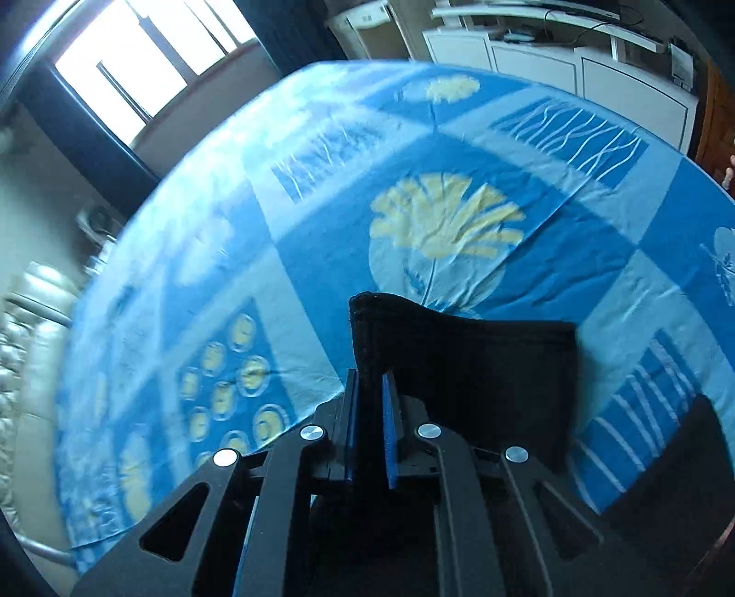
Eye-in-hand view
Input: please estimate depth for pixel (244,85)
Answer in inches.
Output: 72.9 in
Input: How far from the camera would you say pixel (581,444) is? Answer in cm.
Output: 10.5 cm
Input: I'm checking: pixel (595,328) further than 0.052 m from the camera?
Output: yes
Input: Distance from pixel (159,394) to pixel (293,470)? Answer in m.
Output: 0.332 m
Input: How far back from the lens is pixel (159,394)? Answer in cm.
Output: 26.6 cm
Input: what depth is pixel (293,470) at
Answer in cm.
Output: 5.7 cm
